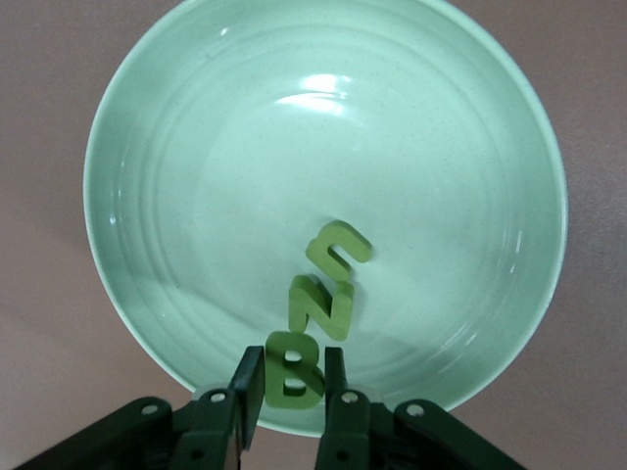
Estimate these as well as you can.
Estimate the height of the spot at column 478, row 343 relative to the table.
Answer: It's 21 mm up.
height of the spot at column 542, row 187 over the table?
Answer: Its height is 25 mm.
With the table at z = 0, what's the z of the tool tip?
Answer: The drop is 40 mm.
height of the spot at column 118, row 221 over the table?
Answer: Its height is 19 mm.
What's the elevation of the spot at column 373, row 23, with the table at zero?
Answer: It's 16 mm up.
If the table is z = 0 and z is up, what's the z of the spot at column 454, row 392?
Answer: It's 27 mm up.
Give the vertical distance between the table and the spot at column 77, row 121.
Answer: Its height is 0 mm.
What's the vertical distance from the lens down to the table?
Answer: It's 172 mm up.
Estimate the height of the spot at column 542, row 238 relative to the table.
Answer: It's 25 mm up.
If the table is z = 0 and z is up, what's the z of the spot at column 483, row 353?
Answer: Its height is 23 mm.
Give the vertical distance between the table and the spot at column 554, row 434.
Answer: It's 0 mm up.
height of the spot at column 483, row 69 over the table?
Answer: It's 22 mm up.
